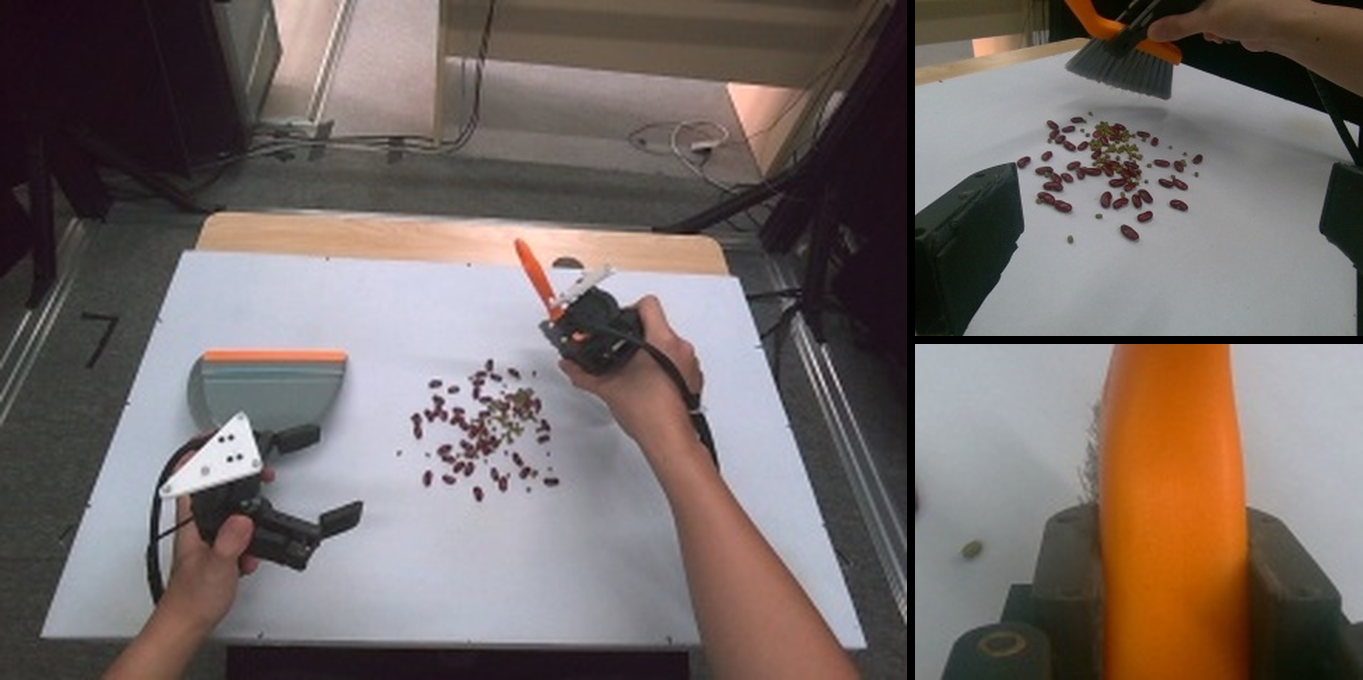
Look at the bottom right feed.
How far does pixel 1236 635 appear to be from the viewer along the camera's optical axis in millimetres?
72

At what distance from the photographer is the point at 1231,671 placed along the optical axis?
0.232 ft

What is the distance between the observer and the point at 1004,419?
19.2cm

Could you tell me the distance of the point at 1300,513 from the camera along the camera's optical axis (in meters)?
0.227

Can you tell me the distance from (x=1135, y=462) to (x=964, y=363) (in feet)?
0.454

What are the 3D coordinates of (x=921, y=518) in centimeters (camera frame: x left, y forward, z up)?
(6.5, 17.2, -0.2)

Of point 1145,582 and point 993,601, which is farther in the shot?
point 993,601

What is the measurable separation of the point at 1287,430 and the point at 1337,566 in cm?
5.7

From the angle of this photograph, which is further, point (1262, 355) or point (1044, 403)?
point (1262, 355)

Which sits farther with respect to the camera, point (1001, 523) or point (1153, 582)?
point (1001, 523)

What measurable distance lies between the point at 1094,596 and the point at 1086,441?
0.452 ft

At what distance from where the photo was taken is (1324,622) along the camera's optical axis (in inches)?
2.64

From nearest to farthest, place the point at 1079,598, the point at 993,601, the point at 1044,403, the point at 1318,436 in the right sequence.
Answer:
1. the point at 1079,598
2. the point at 993,601
3. the point at 1044,403
4. the point at 1318,436

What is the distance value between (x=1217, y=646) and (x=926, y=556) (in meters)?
0.123

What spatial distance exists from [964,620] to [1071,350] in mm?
102

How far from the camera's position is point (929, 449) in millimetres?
179

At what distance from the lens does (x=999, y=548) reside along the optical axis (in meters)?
0.179

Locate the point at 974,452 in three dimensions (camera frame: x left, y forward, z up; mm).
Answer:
(52, 185, 19)

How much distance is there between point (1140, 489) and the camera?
72mm

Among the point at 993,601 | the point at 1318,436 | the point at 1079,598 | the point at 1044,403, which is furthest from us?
the point at 1318,436

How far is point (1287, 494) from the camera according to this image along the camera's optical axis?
22.7cm

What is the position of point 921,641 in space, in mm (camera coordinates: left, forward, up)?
(63, 162, -37)

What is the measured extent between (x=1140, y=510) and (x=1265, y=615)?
0.020m
